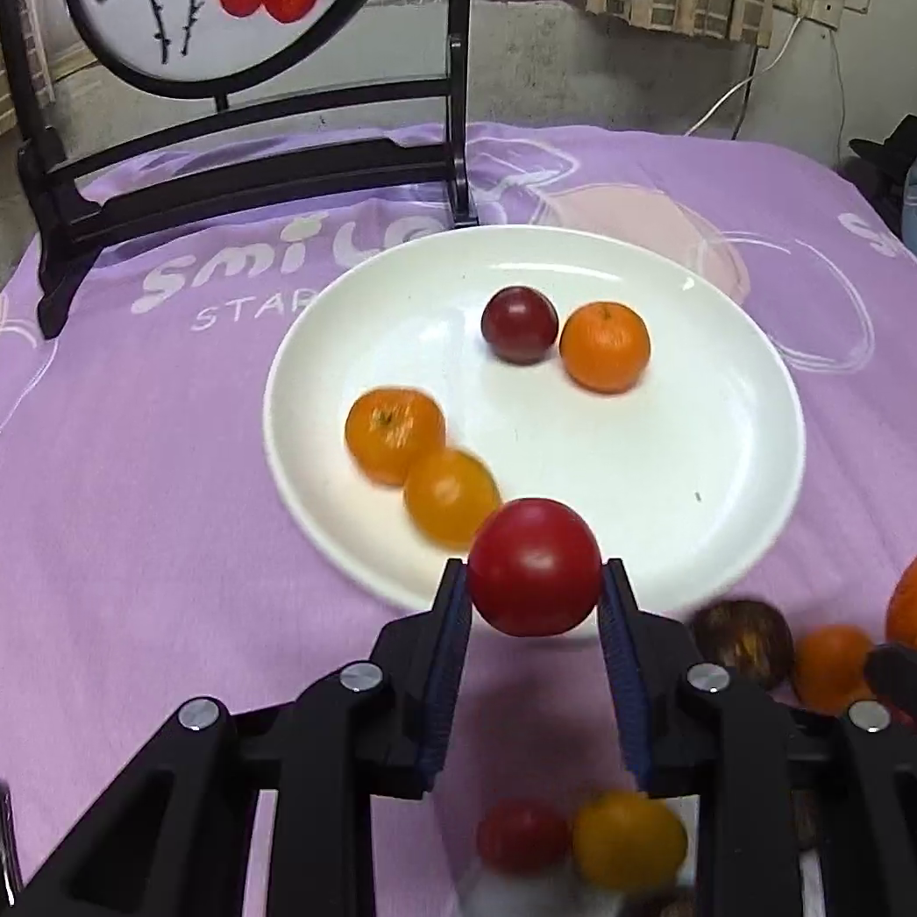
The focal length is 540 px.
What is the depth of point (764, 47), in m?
0.69
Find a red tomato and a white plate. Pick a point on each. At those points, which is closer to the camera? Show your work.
Red tomato: pixel (535, 566), depth ≈ 10.5 cm
White plate: pixel (716, 499), depth ≈ 23.4 cm
Comparison: 10.5 < 23.4
Answer: red tomato
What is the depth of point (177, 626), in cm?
18.1
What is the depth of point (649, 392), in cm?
27.5
